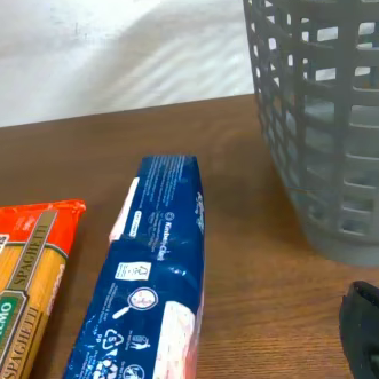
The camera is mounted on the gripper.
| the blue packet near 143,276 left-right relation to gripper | Left. |
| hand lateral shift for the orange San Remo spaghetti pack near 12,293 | Left by 11.6 centimetres. |
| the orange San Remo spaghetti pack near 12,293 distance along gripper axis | 14.7 centimetres. |
